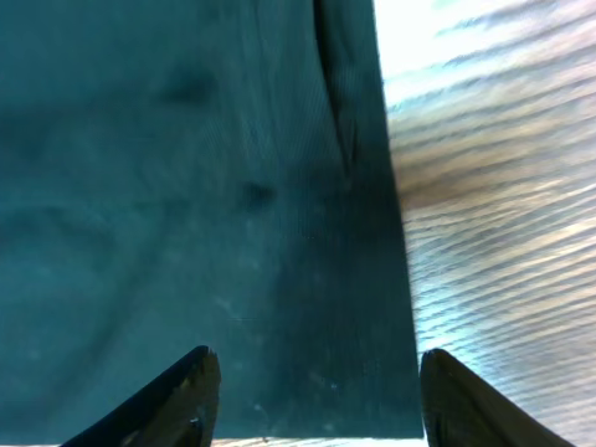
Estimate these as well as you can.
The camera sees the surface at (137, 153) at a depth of 16.3 cm.
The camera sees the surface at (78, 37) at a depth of 15.5 cm.
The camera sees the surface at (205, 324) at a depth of 17.4 cm.
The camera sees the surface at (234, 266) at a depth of 16.5 cm.
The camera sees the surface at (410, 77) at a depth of 12.9 cm.
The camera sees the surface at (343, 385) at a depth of 16.4 cm.
